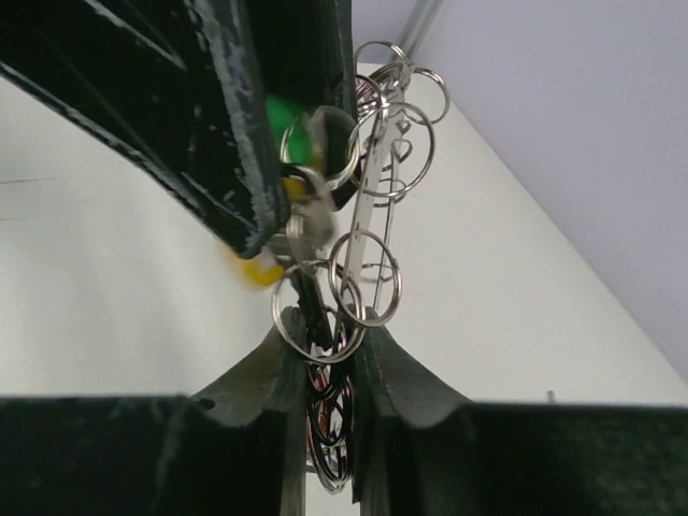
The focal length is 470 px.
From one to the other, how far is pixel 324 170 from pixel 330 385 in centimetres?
5.1

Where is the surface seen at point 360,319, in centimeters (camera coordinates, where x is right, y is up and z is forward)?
(0.4, -1.5, 11.2)

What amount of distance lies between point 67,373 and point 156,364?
0.059m

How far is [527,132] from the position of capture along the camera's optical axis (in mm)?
688

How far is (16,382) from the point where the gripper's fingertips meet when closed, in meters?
0.271

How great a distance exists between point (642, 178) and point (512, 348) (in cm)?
27.9

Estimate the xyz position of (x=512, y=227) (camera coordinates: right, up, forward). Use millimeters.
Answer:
(228, 42, 634)

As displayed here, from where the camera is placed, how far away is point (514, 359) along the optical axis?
48.7 centimetres

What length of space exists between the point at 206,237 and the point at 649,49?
1.779 ft

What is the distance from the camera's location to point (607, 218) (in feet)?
2.014

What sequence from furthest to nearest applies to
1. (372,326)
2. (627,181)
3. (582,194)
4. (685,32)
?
(582,194)
(627,181)
(685,32)
(372,326)

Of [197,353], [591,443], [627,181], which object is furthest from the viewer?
[627,181]

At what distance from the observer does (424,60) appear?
2.714ft

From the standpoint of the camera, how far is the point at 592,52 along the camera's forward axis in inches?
23.33

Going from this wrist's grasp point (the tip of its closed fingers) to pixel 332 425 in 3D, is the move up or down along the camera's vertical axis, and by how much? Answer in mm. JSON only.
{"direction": "down", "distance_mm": 21}

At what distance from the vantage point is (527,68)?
0.671m

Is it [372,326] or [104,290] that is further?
[104,290]

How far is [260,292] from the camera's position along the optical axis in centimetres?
41.7

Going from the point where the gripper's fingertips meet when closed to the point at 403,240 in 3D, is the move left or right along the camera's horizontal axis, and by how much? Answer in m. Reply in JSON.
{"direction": "right", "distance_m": 0.072}

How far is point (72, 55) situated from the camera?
0.086 m

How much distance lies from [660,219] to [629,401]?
0.220 meters

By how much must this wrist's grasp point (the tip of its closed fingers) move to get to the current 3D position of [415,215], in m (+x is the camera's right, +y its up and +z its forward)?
(0.091, 0.071, 0.420)

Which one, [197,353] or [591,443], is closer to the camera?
[591,443]

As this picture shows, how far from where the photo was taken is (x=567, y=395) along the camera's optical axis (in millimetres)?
485

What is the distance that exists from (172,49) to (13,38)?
0.108 ft

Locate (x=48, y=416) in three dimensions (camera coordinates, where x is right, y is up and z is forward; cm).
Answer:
(-2.1, -1.1, 3.2)

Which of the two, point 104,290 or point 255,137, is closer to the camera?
point 255,137
